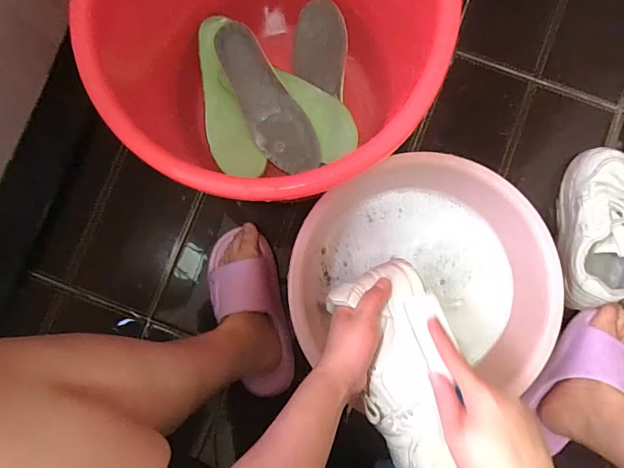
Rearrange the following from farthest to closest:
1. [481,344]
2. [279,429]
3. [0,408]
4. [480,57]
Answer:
[480,57] > [481,344] > [279,429] > [0,408]

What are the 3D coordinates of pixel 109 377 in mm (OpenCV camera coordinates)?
(-153, 108, 315)

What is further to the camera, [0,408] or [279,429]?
[279,429]

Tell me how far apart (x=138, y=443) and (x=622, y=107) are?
834 millimetres

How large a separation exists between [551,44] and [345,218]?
0.47 meters

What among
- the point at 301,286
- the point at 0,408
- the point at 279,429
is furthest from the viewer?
the point at 301,286

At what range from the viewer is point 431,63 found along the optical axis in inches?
15.19

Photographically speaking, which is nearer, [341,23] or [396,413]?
[396,413]

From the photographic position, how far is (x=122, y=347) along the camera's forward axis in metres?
0.34

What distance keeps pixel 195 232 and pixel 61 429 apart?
1.457ft

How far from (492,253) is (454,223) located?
6.9cm

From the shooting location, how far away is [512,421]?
0.34m

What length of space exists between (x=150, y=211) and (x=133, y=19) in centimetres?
36.7

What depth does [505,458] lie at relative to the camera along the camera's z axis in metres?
0.33

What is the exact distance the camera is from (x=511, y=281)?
601mm

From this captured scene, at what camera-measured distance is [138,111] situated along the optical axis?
553 millimetres

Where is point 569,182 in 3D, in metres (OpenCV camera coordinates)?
(0.408, -0.081, 0.661)

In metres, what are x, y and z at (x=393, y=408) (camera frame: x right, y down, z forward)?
(0.085, 0.183, 0.437)

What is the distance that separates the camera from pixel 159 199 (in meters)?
0.82

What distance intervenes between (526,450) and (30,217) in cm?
65.7

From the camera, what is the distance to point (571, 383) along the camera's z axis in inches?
23.84

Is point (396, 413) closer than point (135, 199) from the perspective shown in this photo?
Yes

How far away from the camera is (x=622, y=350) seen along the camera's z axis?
23.56 inches
